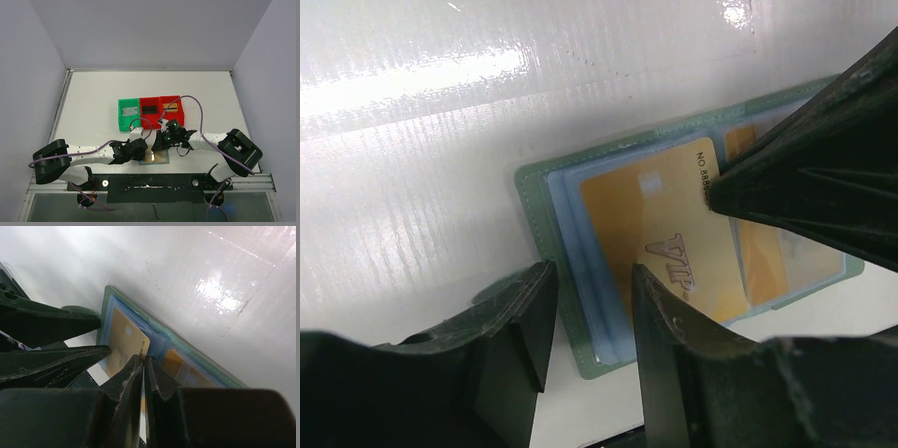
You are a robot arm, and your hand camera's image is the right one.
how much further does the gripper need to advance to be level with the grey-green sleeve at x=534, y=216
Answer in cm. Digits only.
1.4
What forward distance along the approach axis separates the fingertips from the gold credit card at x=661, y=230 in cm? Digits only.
1.6
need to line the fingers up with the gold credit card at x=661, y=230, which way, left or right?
right
